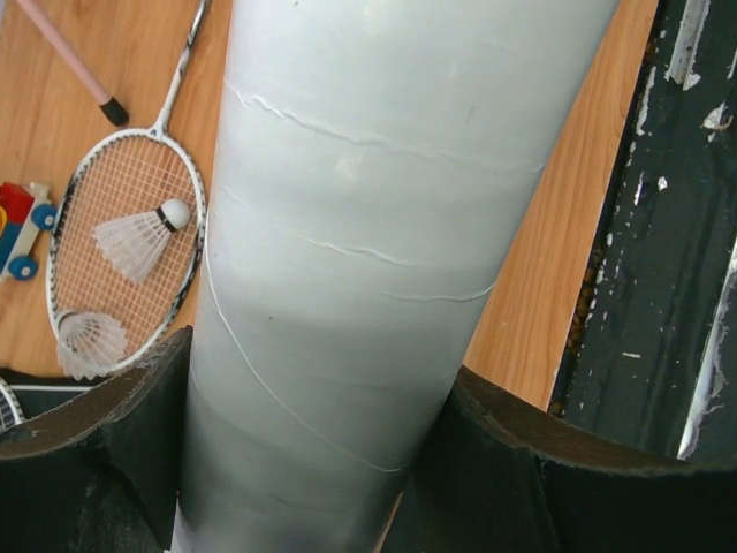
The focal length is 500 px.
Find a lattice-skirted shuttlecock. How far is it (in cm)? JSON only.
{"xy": [91, 345], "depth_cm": 46.3}
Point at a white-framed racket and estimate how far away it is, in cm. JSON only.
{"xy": [136, 172], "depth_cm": 48.8}
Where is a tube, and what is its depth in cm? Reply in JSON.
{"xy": [396, 98], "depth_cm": 6.5}
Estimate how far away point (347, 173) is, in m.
0.069
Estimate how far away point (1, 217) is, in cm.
50.1
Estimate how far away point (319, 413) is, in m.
0.087
